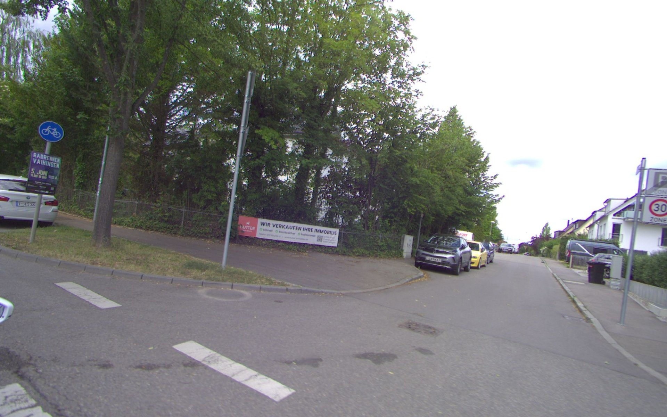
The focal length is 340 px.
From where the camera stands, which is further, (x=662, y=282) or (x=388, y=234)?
(x=388, y=234)

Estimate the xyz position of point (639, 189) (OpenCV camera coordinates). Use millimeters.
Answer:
(6948, -612, 7830)

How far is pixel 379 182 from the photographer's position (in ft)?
50.7

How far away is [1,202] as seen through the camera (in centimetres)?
948

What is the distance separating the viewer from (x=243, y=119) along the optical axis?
7362 mm

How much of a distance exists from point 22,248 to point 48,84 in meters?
11.0

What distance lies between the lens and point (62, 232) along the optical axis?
9.74m

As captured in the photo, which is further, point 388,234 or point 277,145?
point 388,234

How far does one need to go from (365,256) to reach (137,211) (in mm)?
9236

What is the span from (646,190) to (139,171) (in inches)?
699

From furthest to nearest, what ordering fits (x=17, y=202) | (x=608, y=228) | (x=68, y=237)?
(x=608, y=228)
(x=17, y=202)
(x=68, y=237)

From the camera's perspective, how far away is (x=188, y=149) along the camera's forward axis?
13.5m

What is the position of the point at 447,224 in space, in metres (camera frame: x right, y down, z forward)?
(7.61, 0.41, 23.14)

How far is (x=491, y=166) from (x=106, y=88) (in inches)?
728

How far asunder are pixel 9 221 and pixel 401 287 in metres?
11.6

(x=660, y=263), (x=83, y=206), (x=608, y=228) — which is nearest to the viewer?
(x=660, y=263)

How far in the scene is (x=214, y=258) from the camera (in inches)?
353

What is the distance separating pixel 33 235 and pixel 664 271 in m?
18.3

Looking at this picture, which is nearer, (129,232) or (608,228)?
(129,232)

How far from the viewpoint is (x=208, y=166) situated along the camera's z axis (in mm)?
13299

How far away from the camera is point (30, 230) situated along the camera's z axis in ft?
30.2

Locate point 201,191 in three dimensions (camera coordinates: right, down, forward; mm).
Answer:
(-5114, -980, 13100)

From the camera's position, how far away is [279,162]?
1294 centimetres
